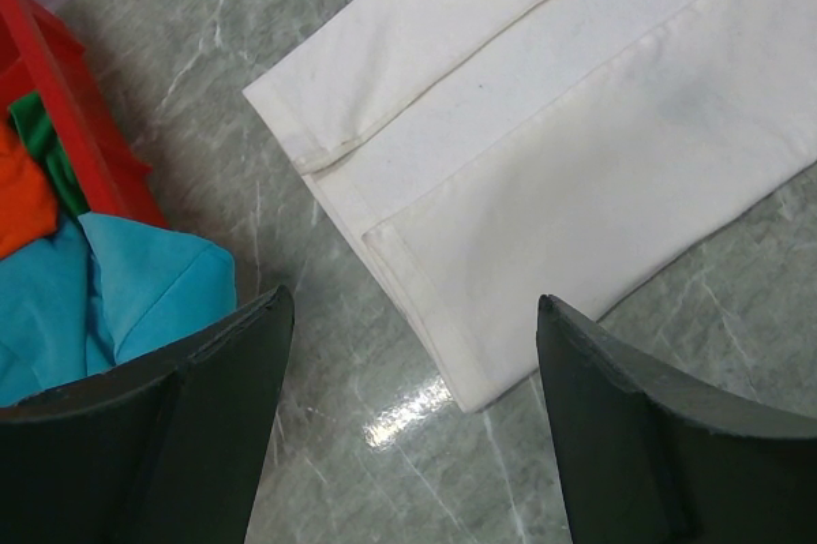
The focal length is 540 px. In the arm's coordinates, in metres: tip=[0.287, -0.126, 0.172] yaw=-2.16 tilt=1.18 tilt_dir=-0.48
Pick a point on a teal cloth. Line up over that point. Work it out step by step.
Teal cloth: pixel (74, 292)
Spot straight below the gripper: (500, 352)
Gap right in the image ≈ -0.271 m
Gap up in the image ≈ 0.038 m
Image right, in the arm's axes = (cos(yaw), sin(yaw)) = (cos(-2.16), sin(-2.16)) = (-0.556, -0.831)
Image up, in the arm's axes = (-sin(yaw), cos(yaw)) = (0.831, -0.556)
Move = gap right × image right + gap up × image up = -0.271 × (-0.556, -0.831) + 0.038 × (0.831, -0.556) = (0.182, 0.204) m
New position = tip + move = (0.287, -0.126) + (0.182, 0.204) = (0.469, 0.078) m
Length of the move = √(0.182² + 0.204²) = 0.273 m
Lined up before moving (within 0.02 m)? 0.273 ≥ 0.02, so no
